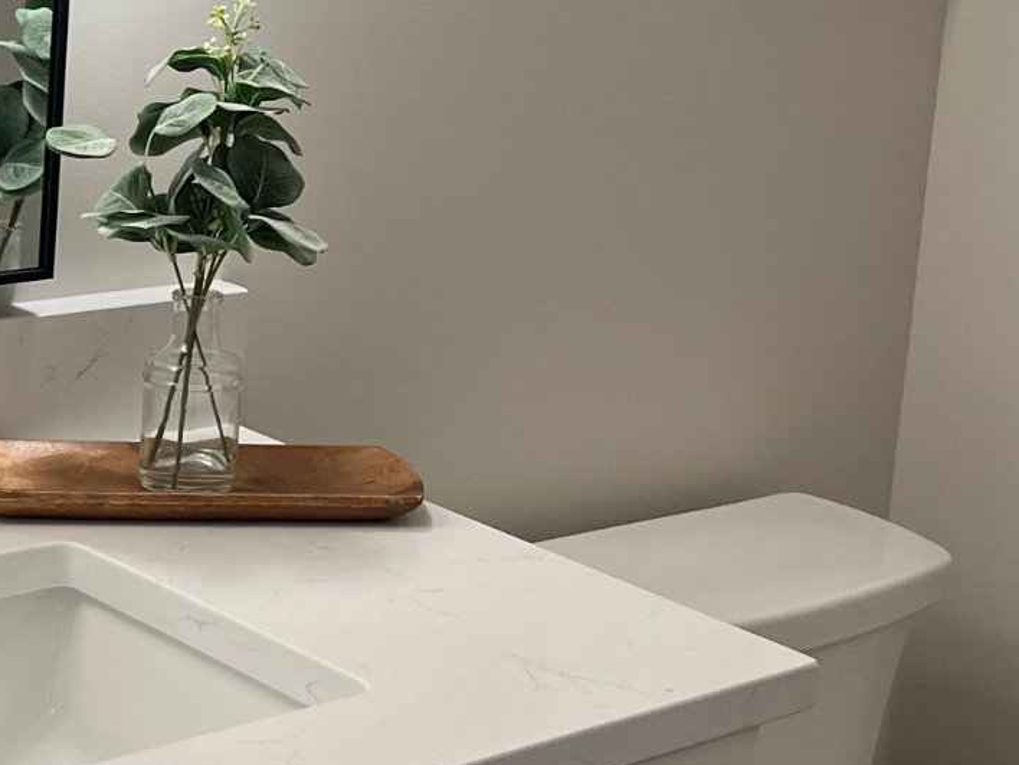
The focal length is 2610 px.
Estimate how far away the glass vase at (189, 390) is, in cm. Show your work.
Edge pixels: (183, 291), (172, 489)
Real span ≈ 12.4 cm
Span in the image = √((183 − 172)² + (489 − 291)²) = 198 px
Depth = focal length × real span ÷ span in the image = 2610 × 12.4 ÷ 198 = 163.5 cm
